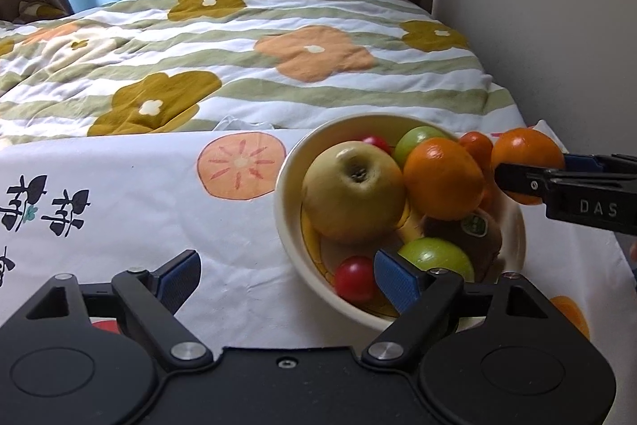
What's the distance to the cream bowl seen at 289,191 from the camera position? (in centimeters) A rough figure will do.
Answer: around 24 cm
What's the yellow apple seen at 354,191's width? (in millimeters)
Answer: around 70 mm
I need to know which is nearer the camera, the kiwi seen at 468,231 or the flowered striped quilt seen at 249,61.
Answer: the kiwi
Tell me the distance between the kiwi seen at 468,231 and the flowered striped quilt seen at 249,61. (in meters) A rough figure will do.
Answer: around 0.65 m
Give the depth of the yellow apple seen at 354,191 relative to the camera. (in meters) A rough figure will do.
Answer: around 0.20 m
